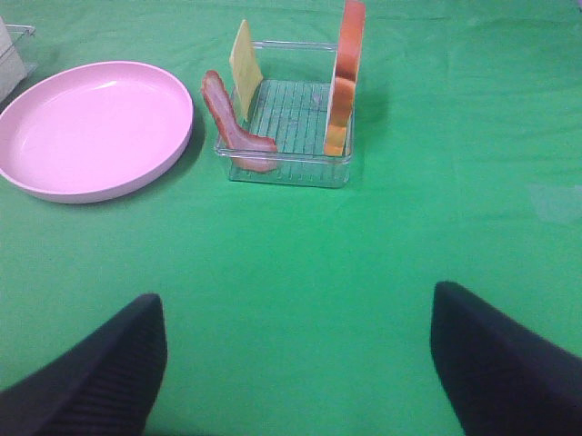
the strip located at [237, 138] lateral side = Left.
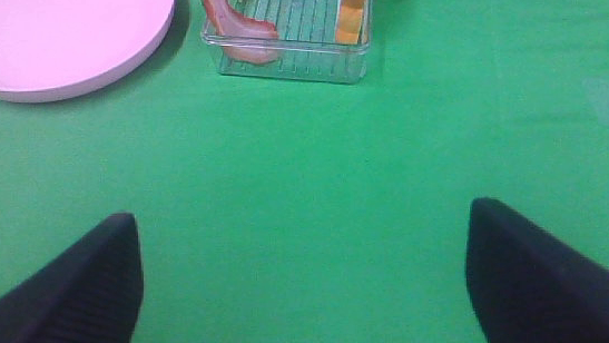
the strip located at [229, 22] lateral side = Left.
